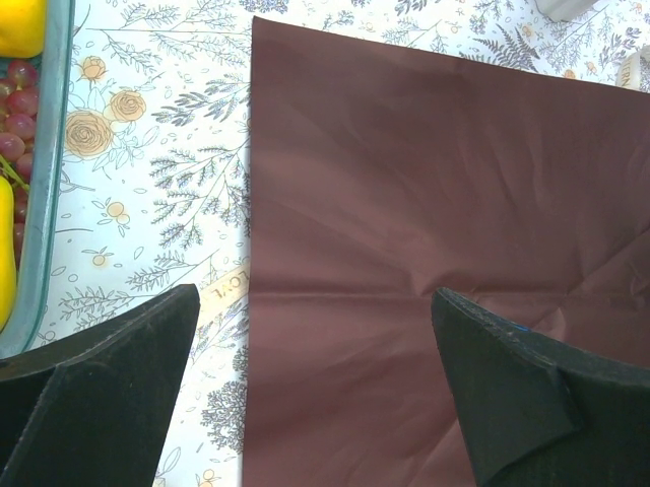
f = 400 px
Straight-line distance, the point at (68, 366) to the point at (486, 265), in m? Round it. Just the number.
0.42
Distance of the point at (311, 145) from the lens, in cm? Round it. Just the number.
38
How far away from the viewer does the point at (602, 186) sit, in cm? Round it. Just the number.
49
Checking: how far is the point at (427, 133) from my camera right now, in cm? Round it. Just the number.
42
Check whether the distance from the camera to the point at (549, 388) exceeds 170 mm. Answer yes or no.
no
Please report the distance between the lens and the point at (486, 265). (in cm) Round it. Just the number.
43
